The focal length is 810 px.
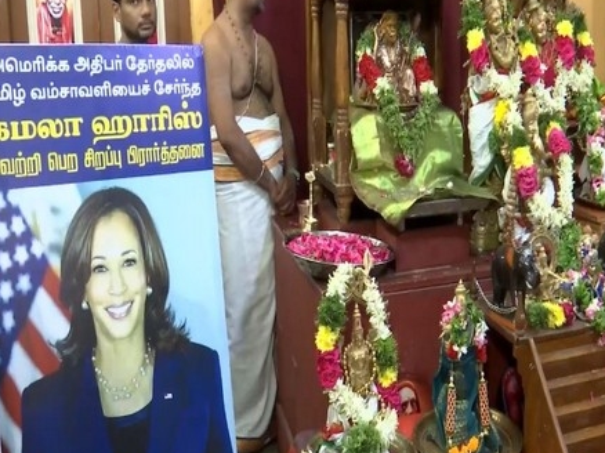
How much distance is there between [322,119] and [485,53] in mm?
932

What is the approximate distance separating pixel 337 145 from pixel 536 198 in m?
0.83

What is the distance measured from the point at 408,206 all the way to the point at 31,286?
1.39 meters

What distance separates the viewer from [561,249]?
9.45 feet

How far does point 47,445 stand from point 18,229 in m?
0.71

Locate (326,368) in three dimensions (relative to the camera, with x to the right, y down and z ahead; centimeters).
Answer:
(8, 47, 273)

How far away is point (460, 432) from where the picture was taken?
266cm

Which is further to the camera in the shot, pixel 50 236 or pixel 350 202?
pixel 350 202

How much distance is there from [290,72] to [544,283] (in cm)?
187

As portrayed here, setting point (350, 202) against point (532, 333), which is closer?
point (532, 333)

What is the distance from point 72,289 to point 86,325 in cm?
13

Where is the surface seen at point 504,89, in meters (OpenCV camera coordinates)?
(0.78, -0.53, 3.08)

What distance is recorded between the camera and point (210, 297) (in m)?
2.98

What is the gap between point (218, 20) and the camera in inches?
147

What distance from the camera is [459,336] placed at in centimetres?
258

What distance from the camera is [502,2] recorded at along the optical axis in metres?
3.13

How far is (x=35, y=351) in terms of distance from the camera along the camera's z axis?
8.79 ft

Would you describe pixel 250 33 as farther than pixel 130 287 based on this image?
Yes

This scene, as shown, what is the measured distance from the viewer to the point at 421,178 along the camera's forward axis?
335 cm

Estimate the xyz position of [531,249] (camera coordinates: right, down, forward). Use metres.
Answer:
(0.80, 0.08, 2.80)

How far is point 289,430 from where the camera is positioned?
3.86 meters
